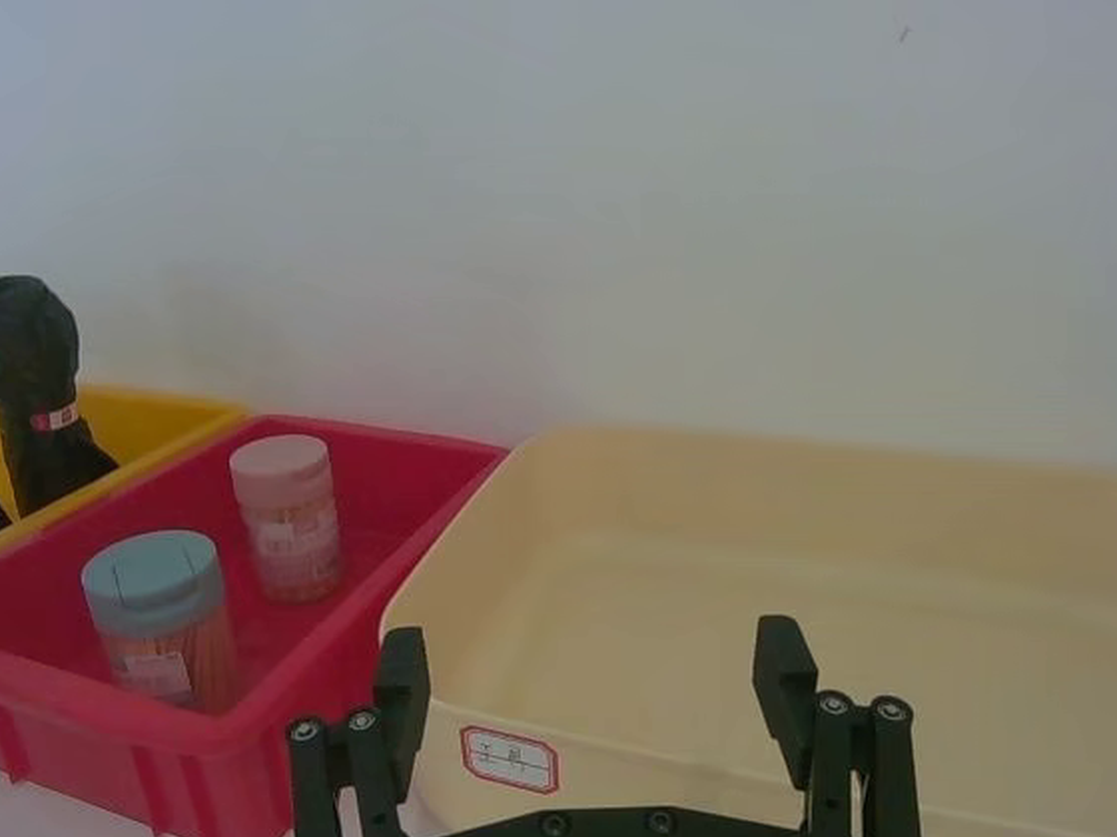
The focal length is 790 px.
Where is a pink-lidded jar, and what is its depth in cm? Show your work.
Position in the image: (284, 487)
Edges: (275, 436), (302, 601)
Size in the image = sqrt((302 - 275)^2 + (601 - 436)^2) = 167 px
True size: about 9.1 cm
Distance from the camera = focal length * true size / size in the image = 790 * 9.1 / 167 = 43.0 cm
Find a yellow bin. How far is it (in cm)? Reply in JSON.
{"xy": [142, 429], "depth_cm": 53.5}
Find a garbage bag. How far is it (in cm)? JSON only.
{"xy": [18, 327], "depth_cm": 40.8}
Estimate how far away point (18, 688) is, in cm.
27.0
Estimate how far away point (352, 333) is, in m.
0.492
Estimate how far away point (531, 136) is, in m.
0.409
